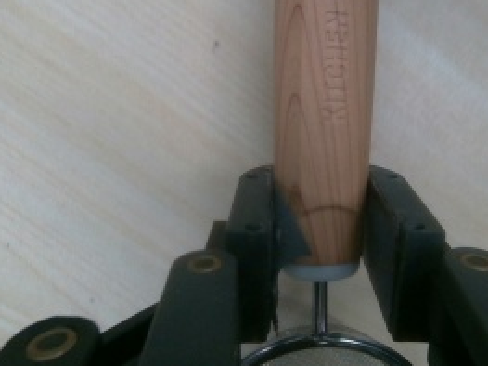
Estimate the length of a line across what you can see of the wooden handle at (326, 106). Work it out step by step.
Physical size ≈ 2.1 cm
Endpoints: (275, 106), (370, 106)
Size in the image = 370 - 275 = 95 px
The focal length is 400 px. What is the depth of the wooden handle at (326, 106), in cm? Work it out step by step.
Distance from the camera = focal length × physical size / size in the image = 400 × 2.1 / 95 = 8.8 cm
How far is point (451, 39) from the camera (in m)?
0.130
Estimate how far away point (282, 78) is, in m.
0.089
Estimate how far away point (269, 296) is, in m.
0.079
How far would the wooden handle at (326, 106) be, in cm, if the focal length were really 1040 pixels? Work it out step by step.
Distance from the camera = focal length × physical size / size in the image = 1040 × 2.1 / 95 = 23.0 cm
